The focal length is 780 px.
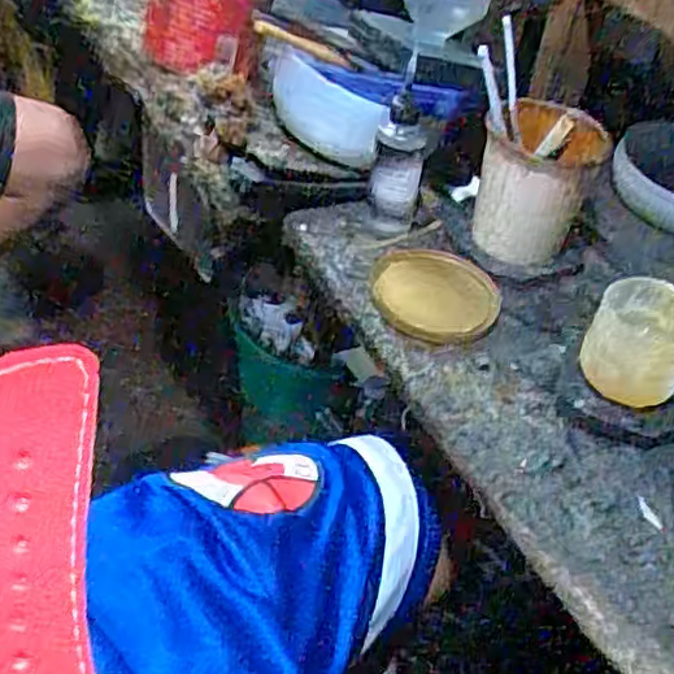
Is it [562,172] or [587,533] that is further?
[562,172]

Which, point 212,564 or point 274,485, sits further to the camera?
point 274,485

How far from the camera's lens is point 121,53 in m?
0.780

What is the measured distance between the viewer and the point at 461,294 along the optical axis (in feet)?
1.900

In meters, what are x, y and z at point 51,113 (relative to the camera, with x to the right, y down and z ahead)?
(-0.329, -0.258, 0.948)

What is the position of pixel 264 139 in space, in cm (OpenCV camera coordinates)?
(-5.7, -15.8, 63.9)

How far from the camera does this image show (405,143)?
23.14 inches

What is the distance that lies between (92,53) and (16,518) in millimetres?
742

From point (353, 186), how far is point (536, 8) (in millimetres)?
204

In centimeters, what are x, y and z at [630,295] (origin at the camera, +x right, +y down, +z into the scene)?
(19.4, -2.8, 50.2)

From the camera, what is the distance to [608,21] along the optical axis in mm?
596

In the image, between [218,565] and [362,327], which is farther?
[362,327]

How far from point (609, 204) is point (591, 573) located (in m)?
0.355

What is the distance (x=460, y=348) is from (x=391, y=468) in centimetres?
10.9

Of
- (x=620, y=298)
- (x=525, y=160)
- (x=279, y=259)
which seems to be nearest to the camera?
(x=620, y=298)

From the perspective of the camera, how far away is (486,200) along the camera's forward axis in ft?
1.949

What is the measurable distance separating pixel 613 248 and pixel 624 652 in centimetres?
35.7

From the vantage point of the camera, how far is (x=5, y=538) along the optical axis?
183 millimetres

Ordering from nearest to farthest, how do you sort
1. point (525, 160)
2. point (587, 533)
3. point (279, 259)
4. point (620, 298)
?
1. point (587, 533)
2. point (620, 298)
3. point (525, 160)
4. point (279, 259)

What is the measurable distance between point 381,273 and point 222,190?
0.485ft

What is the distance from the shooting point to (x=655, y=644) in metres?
0.397

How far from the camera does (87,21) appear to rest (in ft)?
2.778

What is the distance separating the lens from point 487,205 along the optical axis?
1.957ft
